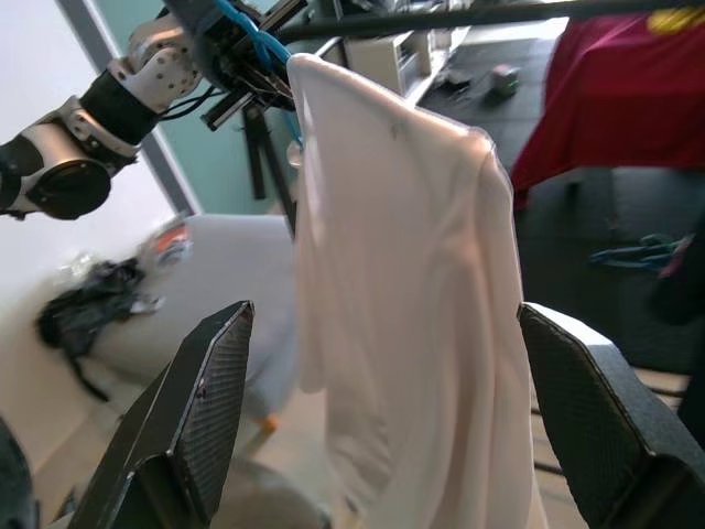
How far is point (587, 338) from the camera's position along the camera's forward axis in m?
0.085

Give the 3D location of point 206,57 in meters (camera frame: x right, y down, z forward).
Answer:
(-0.102, -0.144, 0.317)

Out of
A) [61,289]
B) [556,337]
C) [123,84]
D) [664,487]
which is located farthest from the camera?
[61,289]

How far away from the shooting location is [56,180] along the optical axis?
35.4cm

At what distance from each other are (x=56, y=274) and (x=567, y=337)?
42.61 inches

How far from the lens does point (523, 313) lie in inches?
4.24

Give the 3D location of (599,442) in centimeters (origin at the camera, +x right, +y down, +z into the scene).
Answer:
(4.2, 3.1, 7.3)

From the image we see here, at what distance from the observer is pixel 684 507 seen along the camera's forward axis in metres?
0.064

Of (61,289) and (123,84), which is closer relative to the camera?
(123,84)

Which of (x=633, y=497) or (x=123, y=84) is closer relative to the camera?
(x=633, y=497)

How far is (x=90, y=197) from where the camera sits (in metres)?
0.379

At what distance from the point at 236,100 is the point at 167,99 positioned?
0.086m

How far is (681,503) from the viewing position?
0.064m

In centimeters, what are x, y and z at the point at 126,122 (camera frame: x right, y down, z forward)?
(-18.8, -11.4, 37.3)

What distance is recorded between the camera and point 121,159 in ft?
1.277

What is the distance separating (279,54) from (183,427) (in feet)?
0.954

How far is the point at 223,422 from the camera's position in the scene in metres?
0.084

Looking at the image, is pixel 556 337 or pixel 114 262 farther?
pixel 114 262

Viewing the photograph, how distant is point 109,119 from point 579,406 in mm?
402

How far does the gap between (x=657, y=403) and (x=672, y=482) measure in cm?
1.3

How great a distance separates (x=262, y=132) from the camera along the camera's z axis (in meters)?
0.475

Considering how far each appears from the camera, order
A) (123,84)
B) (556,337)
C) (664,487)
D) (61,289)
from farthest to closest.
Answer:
(61,289) → (123,84) → (556,337) → (664,487)
